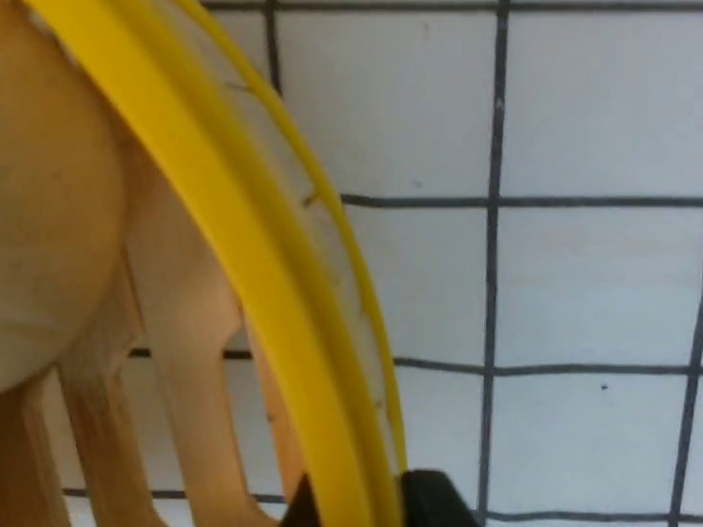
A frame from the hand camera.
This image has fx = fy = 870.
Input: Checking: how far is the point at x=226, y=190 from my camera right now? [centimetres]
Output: Approx. 8.0 cm.
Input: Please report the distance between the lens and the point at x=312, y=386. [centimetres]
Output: Approx. 8.2 cm.
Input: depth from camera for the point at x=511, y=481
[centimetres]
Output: Approx. 20.9 cm.
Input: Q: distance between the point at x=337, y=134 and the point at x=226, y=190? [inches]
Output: Approx. 4.4 in.
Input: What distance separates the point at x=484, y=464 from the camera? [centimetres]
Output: Approx. 20.9 cm.
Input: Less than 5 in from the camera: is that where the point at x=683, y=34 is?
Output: No.
